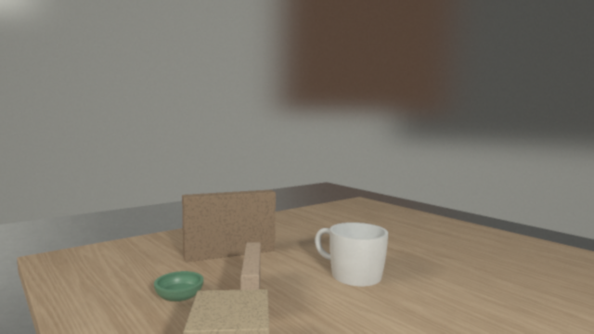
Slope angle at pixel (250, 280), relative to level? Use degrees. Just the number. 88
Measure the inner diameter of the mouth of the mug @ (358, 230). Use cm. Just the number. 8.6
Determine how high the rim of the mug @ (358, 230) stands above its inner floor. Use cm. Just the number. 7.6
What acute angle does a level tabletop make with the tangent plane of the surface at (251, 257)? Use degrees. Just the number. 0
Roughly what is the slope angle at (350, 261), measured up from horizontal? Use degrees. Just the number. 85
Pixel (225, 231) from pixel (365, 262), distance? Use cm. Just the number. 26.5
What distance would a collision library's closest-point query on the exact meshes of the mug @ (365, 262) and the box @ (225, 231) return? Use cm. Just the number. 9.4
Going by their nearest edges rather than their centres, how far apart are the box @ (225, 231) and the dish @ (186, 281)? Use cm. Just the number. 8.8
